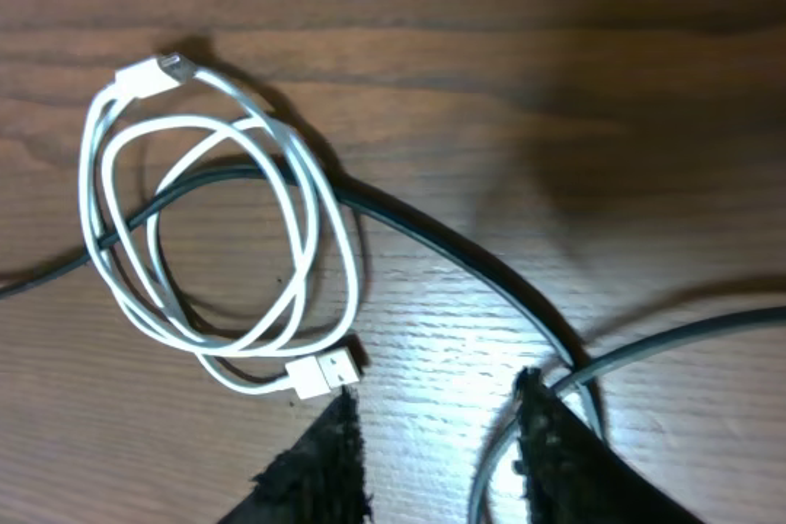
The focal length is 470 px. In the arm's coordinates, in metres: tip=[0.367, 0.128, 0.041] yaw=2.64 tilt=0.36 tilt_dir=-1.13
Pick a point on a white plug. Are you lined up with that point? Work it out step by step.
White plug: at (323, 371)
Where the gripper would land: (476, 339)
Gap right in the image ≈ -0.051 m
Gap up in the image ≈ -0.018 m
Image right, in the arm's axes = (cos(yaw), sin(yaw)) = (cos(2.64), sin(2.64)) = (-0.877, 0.481)
Image up, in the arm's axes = (-sin(yaw), cos(yaw)) = (-0.481, -0.877)
Move = gap right * image right + gap up * image up = -0.051 * (-0.877, 0.481) + (-0.018) * (-0.481, -0.877) = (0.053, -0.009) m
Goal = tip + move = (0.367, 0.128) + (0.053, -0.009) = (0.420, 0.119) m
Length of the move = sqrt(0.053^2 + (-0.009)^2) = 0.054 m
Lined up (within 0.02 m)? 0.054 >= 0.02, so no
